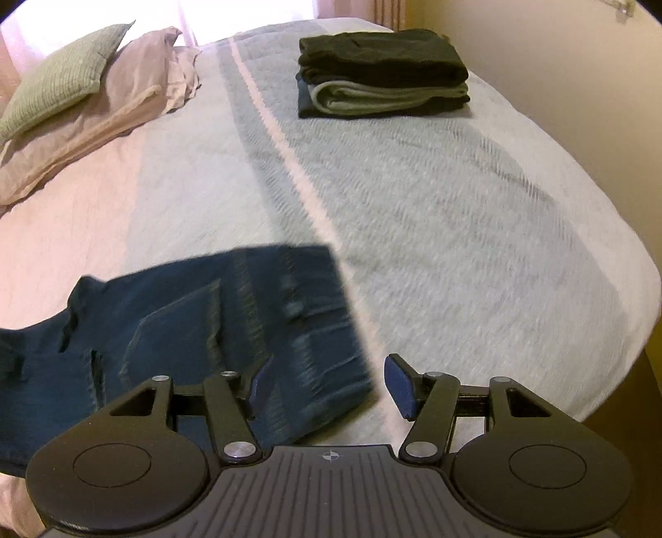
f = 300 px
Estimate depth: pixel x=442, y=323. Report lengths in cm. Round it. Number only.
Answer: 29
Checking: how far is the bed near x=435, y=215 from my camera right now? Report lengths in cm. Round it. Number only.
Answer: 36
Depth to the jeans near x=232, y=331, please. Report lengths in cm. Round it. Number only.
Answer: 26
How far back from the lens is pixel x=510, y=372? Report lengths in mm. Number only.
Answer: 246
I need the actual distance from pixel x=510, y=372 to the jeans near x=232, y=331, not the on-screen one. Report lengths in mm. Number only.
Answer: 260
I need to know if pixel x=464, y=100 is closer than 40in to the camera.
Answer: yes
